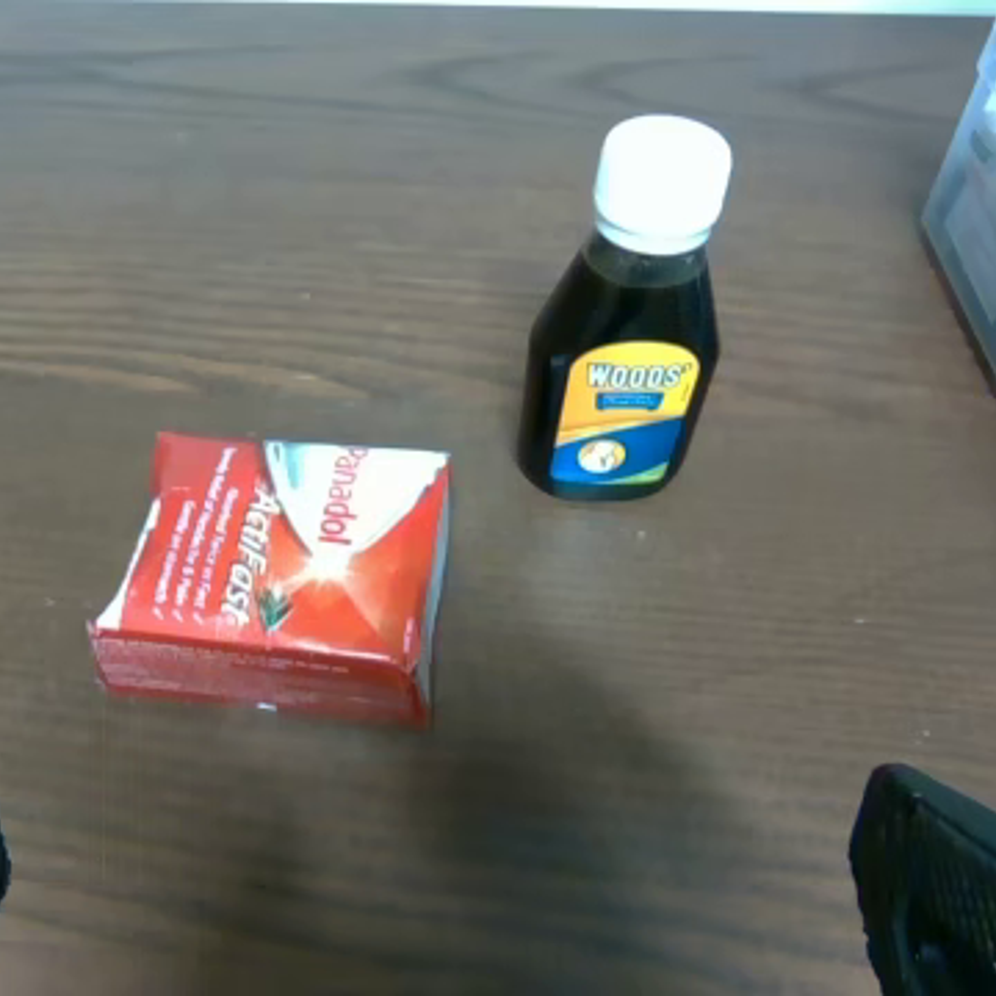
Query: whats the distance gripper tips -> the red carton at (272, 610)
Result: approx. 12.7 centimetres
Query: Do you need to move left to be aligned with the bottle at (623, 344)?
Result: nope
Query: Where does the bottle at (623, 344) lie vertically with respect to the gripper's line of approach, according to the wrist camera?
Result: 0.5 centimetres up
Query: If the end effector travels 30 centimetres straight along where it's pointed, does it stop short of the bottle at (623, 344)?
Result: nope
